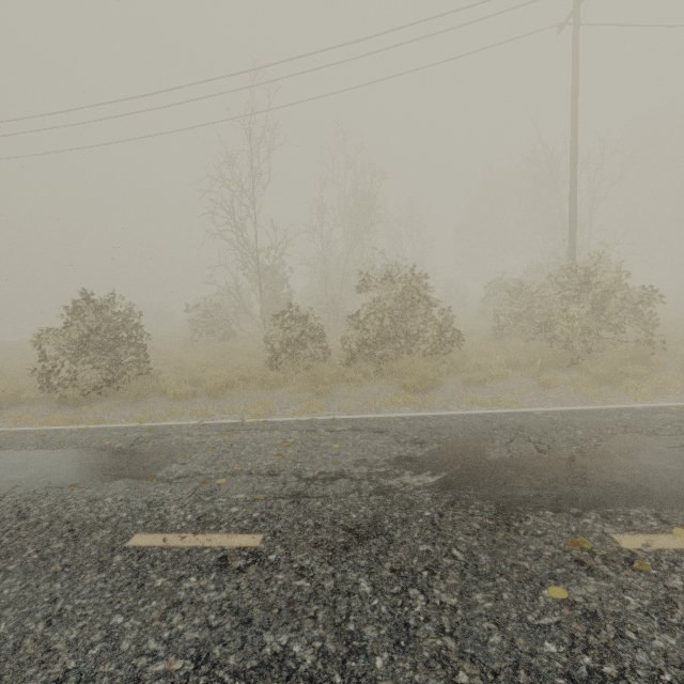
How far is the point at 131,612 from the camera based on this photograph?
2.91 m

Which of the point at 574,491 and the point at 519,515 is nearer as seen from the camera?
the point at 519,515

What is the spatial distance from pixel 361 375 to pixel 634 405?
238 inches

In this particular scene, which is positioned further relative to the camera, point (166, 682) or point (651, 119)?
point (651, 119)

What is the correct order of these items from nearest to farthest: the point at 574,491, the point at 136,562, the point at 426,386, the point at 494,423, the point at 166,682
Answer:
the point at 166,682 < the point at 136,562 < the point at 574,491 < the point at 494,423 < the point at 426,386

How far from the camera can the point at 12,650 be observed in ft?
8.80

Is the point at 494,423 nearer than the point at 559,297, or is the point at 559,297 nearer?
the point at 494,423

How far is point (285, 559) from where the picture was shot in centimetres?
334

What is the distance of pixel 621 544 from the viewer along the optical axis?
3186 millimetres

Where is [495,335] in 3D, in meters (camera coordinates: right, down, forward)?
(6.12, -0.28, 13.66)

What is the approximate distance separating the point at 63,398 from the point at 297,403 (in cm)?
765

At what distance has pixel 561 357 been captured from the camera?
9.89m

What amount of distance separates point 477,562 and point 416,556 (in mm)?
544

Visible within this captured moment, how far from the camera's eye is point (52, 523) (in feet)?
13.8

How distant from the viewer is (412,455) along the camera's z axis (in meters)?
5.15

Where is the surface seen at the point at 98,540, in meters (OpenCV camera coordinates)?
(-2.72, 2.22, 3.83)

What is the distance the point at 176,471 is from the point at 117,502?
0.85 m

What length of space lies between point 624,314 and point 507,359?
12.8 ft

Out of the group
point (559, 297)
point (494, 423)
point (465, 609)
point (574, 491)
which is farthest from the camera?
point (559, 297)

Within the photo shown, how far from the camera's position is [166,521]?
4.07 meters

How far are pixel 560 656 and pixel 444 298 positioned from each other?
26.1 metres

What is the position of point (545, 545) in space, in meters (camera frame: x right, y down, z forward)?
(1.93, 1.93, 3.25)

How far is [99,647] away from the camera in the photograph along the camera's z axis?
8.70 ft
